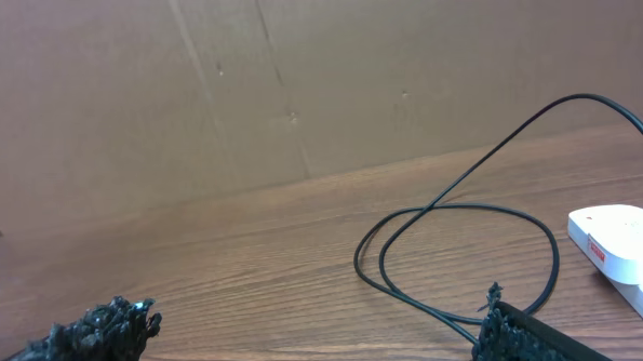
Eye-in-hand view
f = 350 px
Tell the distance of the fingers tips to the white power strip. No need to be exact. 322 mm
